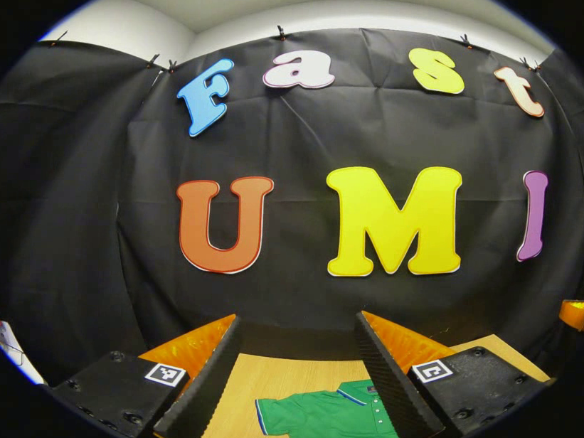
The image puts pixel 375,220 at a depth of 51 cm.
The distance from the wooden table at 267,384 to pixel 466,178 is 81 cm.
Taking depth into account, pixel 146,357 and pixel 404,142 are 64 cm apart.
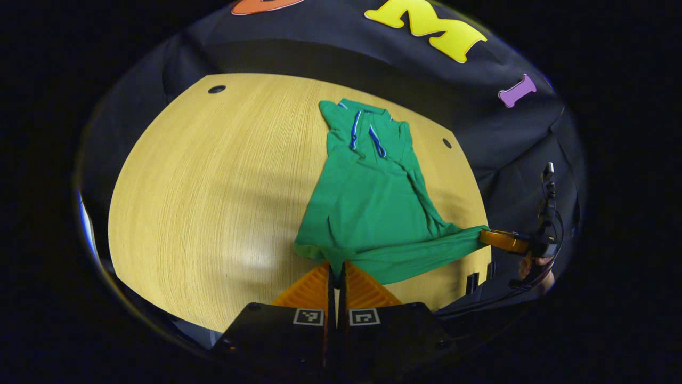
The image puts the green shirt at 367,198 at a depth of 31 cm.
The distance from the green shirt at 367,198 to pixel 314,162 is 12 cm.
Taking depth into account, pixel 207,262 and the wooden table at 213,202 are 10 cm apart.
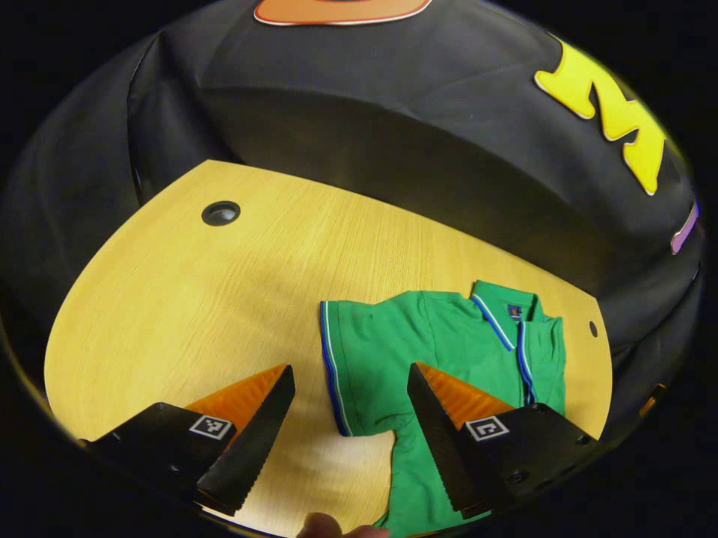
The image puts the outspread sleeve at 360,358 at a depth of 20 cm.
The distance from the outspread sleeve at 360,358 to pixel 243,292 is 14 cm.
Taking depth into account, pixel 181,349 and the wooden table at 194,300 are 6 cm apart.
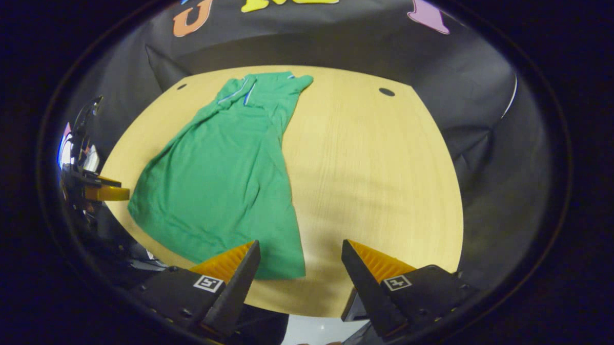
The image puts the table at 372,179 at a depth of 25 cm.
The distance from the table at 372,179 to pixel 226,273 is 24 cm.
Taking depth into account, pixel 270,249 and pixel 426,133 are 43 cm apart.
